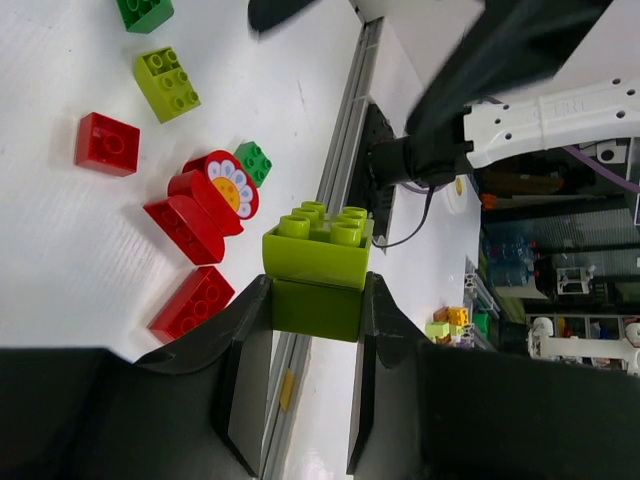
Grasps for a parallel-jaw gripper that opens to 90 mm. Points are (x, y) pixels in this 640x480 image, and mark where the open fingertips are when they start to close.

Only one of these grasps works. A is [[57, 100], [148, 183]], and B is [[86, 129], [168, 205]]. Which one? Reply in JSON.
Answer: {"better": "A", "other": "finger_hits_object"}

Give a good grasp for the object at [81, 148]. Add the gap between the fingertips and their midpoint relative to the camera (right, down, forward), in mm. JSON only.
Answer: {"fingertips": [[58, 136], [140, 162]], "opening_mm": 54, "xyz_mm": [-147, -63, 264]}

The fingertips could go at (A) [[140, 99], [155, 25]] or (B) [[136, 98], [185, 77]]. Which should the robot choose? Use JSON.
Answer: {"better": "B", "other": "slips"}

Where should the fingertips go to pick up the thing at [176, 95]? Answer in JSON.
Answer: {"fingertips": [[107, 54], [197, 131]]}

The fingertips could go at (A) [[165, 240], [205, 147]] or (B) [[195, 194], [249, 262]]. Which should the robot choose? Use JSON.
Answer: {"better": "A", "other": "finger_hits_object"}

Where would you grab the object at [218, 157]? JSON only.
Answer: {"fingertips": [[137, 203], [229, 247]]}

